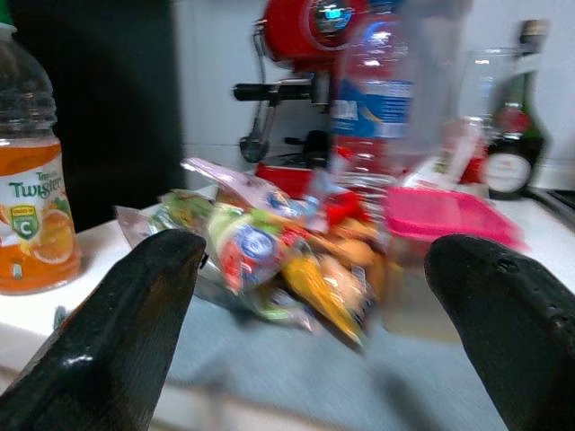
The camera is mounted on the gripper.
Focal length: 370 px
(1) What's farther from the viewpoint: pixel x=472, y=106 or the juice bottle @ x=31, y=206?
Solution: Pixel x=472, y=106 lies farther out.
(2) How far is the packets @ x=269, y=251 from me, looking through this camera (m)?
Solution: I'd say 0.192 meters.
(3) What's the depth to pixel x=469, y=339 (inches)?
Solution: It's 3.3 inches away.
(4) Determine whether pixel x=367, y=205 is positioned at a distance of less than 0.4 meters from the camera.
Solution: Yes.
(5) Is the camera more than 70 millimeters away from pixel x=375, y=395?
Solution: Yes.
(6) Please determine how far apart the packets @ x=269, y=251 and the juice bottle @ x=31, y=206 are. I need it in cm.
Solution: That's roughly 16.2 centimeters.
